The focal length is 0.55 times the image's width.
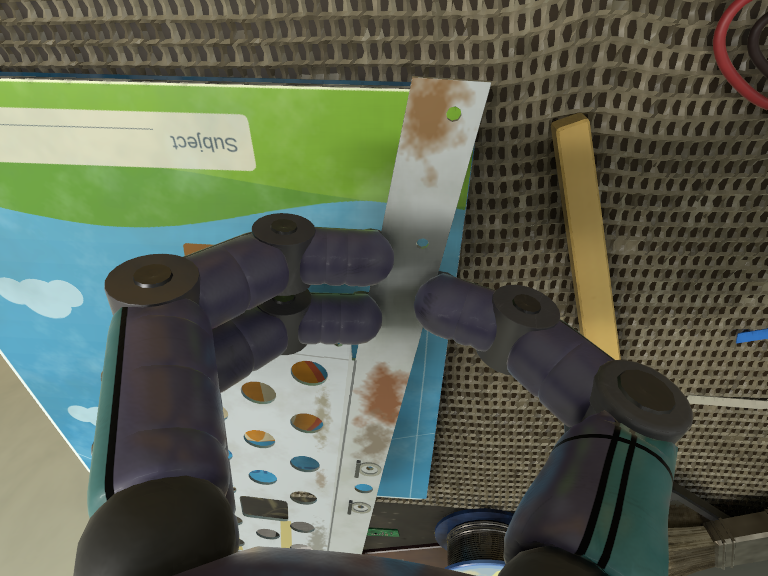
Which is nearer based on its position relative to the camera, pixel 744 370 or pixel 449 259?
pixel 449 259

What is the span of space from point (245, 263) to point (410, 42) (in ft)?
0.243

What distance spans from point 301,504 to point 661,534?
0.409 ft

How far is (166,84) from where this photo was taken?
0.352 ft

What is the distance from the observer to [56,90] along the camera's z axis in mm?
110

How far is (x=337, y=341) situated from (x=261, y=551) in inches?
1.97

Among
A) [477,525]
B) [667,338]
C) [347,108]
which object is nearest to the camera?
[347,108]

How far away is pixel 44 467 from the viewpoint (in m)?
0.830

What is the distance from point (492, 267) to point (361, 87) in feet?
0.229

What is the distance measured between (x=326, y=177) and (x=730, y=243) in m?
0.124

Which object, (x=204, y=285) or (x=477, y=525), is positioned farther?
(x=477, y=525)

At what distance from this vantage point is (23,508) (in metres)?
0.766

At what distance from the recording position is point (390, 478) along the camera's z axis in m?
0.211

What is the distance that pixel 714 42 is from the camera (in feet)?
0.328

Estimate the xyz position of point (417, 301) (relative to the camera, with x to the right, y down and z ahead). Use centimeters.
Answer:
(0.6, 0.3, 8.2)

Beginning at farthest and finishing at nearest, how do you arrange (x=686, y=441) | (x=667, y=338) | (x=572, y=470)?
(x=686, y=441), (x=667, y=338), (x=572, y=470)

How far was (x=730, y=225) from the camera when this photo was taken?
0.423ft

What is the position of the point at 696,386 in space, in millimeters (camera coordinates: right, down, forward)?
(123, 39, 171)

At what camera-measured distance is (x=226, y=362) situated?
0.071 meters

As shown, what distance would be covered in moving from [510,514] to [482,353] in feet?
0.652

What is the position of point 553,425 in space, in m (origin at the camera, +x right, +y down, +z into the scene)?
(0.076, 0.061, 0.194)

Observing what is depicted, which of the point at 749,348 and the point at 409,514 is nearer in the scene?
the point at 749,348

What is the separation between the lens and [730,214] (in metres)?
0.128
